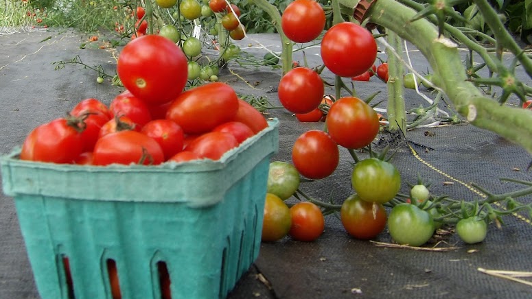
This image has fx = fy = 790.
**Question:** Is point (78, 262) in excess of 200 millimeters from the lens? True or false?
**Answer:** True.

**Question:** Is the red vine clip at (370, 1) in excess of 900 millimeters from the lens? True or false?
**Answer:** False.

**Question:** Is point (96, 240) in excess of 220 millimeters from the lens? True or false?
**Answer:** True.

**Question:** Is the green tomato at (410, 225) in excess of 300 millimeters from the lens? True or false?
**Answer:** True.

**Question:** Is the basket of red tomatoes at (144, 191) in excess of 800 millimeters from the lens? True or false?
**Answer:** False.

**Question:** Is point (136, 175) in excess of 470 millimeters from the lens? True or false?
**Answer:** False.

